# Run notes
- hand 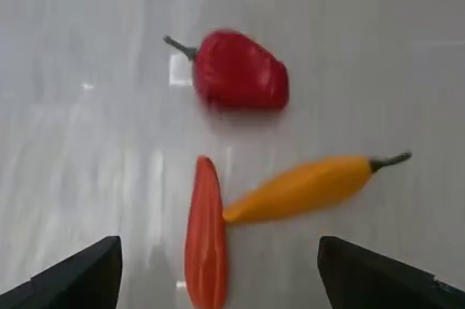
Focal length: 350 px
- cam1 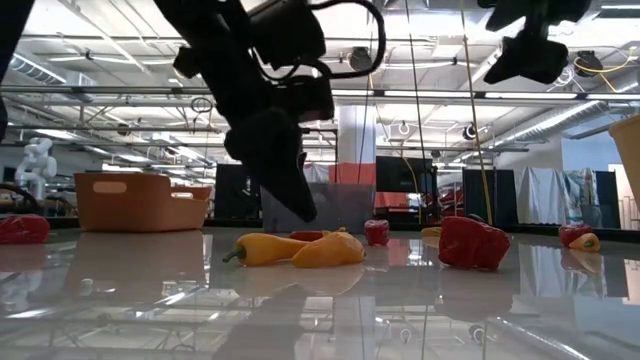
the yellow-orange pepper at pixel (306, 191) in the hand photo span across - 1.8 centimeters
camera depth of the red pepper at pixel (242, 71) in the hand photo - 12.4 centimeters
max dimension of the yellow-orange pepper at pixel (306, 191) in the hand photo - 5.7 centimeters
